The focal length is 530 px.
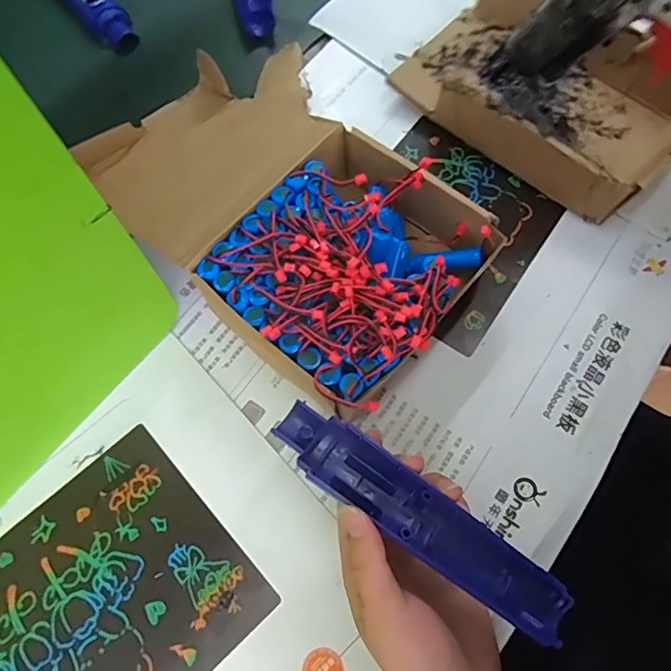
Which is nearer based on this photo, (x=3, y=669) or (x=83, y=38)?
(x=3, y=669)

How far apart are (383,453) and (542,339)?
0.159m

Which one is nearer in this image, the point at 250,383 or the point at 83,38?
the point at 250,383

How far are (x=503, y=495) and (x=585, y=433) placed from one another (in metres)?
0.070

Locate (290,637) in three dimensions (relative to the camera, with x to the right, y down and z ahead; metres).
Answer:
(-0.026, 0.172, 0.306)

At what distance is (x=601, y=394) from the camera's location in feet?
1.177

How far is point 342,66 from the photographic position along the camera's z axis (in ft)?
1.552

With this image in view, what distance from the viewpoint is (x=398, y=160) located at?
1.232 ft

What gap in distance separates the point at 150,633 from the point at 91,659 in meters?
0.034

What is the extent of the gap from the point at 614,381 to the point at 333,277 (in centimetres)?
20.4

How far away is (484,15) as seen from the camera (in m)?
0.480

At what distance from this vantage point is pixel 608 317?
38.0 centimetres

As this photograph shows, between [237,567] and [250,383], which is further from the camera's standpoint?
[250,383]

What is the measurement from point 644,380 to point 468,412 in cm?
12.3

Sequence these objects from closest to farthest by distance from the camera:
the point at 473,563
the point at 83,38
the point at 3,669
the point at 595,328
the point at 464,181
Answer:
the point at 473,563, the point at 3,669, the point at 595,328, the point at 464,181, the point at 83,38

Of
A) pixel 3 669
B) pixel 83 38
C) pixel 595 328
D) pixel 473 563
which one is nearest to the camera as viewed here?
pixel 473 563

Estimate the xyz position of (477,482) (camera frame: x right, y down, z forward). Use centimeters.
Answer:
(9.1, 9.4, 34.2)

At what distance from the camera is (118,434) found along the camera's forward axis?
0.355 m

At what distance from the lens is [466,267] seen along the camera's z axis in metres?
0.374

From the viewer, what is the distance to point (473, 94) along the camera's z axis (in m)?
0.393

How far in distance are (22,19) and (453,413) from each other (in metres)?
0.527

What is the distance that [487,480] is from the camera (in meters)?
0.341

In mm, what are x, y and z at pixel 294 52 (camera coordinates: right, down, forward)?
(-37, -255, 481)
